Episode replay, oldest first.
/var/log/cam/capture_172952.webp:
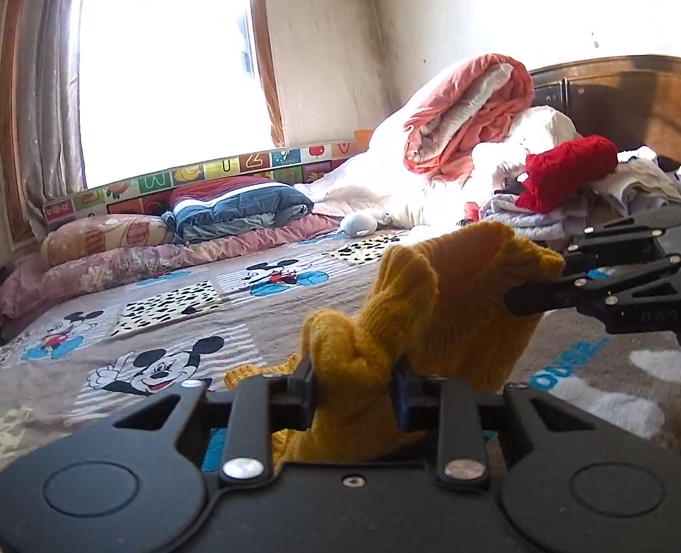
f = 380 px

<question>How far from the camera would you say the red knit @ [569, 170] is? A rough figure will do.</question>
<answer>~0.59 metres</answer>
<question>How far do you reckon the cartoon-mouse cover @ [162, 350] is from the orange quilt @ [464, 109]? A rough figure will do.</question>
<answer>~1.07 metres</answer>
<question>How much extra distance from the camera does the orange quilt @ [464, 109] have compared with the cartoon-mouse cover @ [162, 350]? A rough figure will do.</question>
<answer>~0.50 metres</answer>
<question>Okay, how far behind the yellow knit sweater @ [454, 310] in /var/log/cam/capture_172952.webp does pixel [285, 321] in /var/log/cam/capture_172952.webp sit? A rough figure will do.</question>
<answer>~0.45 metres</answer>
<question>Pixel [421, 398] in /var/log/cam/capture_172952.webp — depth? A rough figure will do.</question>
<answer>~0.10 metres</answer>
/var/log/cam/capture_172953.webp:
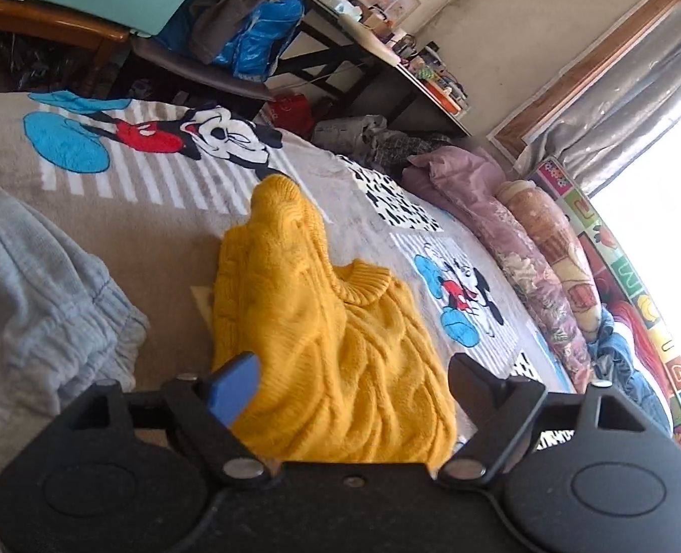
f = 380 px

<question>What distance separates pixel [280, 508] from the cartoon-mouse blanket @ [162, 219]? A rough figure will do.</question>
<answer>~0.29 metres</answer>
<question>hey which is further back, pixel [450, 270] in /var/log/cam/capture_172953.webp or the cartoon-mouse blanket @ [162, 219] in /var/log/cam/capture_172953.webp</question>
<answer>pixel [450, 270] in /var/log/cam/capture_172953.webp</answer>
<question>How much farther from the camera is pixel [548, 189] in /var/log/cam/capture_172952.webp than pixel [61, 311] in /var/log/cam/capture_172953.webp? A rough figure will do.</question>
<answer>0.48 metres</answer>
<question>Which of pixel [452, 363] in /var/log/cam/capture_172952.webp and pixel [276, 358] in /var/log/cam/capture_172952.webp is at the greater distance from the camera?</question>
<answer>pixel [276, 358] in /var/log/cam/capture_172952.webp</answer>
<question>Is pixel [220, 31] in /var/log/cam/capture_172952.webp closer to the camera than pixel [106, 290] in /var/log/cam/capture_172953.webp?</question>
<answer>no</answer>
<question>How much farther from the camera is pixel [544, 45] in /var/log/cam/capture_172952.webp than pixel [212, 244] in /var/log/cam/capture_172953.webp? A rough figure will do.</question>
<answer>0.81 metres</answer>
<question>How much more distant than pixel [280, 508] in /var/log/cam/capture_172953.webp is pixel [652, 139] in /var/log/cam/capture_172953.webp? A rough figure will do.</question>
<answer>~1.02 metres</answer>
